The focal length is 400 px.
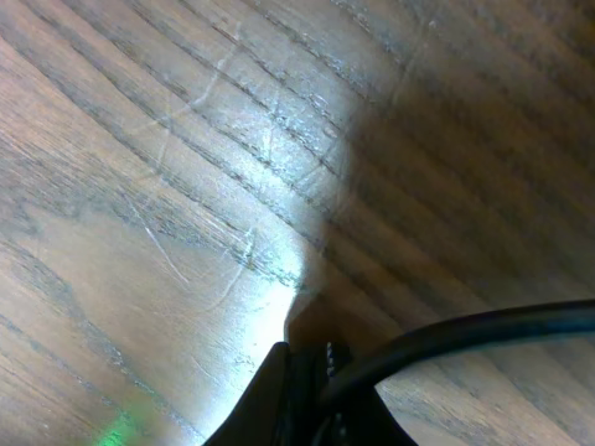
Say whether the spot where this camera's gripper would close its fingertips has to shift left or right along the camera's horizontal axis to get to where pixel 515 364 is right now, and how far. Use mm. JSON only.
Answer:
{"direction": "right", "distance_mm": 43}

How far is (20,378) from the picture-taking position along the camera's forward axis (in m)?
0.14

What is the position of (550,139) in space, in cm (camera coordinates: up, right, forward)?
(1.4, 4.1, 6.3)

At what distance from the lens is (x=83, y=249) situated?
0.337 ft

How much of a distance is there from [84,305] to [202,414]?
1.79 inches

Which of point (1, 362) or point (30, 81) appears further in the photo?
point (1, 362)

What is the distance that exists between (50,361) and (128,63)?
0.10 meters

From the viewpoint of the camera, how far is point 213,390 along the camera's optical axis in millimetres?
112

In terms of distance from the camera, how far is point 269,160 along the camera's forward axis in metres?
0.08

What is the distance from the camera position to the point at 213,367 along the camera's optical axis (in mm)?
108

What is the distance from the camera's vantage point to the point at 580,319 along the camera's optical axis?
7.3 cm

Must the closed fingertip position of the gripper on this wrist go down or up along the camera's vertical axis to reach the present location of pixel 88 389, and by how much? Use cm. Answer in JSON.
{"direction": "down", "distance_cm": 1.9}

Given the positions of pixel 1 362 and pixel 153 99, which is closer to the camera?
pixel 153 99

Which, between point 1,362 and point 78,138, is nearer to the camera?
point 78,138

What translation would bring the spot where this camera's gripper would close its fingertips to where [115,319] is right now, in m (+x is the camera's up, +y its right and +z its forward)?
(0.008, -0.052, 0.015)

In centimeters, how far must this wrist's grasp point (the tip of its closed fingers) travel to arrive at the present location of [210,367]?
3.0

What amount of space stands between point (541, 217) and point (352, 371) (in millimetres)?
45

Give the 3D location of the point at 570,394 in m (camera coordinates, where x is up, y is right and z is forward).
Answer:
(-0.036, 0.057, 0.081)

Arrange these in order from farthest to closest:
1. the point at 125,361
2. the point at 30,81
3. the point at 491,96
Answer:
the point at 125,361 > the point at 30,81 > the point at 491,96

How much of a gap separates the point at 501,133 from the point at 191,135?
57mm

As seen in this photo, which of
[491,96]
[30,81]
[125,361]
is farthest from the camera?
[125,361]

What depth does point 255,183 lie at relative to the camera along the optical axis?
82mm

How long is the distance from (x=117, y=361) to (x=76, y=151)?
0.205 feet

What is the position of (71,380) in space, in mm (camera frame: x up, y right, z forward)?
(-50, -71, 129)

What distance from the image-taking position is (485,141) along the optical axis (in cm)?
6.6

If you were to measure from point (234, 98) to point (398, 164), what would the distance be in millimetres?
33

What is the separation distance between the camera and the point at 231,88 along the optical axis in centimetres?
7.5
